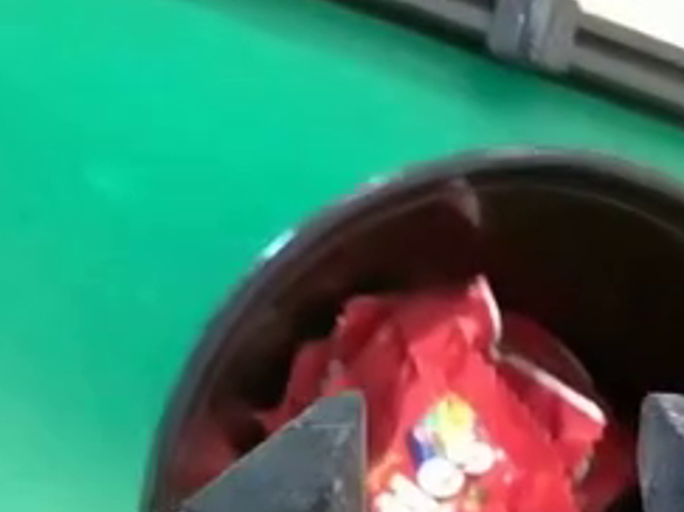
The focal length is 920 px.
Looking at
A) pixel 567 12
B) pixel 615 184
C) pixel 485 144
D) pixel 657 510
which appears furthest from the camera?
pixel 485 144

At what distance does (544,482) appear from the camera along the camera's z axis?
204mm

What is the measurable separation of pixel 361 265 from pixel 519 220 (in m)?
0.039

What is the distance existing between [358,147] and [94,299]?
3.71 inches

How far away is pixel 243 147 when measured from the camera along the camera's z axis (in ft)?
0.971

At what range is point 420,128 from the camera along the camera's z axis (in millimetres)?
298

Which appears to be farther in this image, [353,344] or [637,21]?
[637,21]

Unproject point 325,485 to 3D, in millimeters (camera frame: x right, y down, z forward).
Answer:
(-1, 20, 80)

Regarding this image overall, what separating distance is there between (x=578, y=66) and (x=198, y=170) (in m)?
0.124

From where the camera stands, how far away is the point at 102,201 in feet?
0.959

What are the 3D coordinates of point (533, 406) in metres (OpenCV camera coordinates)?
(0.045, 0.035, 0.211)

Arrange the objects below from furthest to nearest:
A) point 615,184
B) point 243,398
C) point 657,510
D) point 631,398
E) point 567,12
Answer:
point 567,12, point 631,398, point 243,398, point 615,184, point 657,510

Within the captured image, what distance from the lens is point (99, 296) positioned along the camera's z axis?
0.287 m

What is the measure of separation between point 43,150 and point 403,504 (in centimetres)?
16.2

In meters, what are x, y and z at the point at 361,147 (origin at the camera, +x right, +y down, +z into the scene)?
(0.007, -0.035, 0.297)

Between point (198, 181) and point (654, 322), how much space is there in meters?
0.147

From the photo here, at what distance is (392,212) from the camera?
187mm

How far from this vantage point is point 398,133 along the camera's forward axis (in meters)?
0.298

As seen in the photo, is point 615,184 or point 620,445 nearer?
point 615,184

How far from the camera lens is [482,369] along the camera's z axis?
0.686ft

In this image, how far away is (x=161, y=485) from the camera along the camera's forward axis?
0.550 feet

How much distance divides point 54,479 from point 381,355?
0.385ft

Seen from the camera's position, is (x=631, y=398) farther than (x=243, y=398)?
Yes
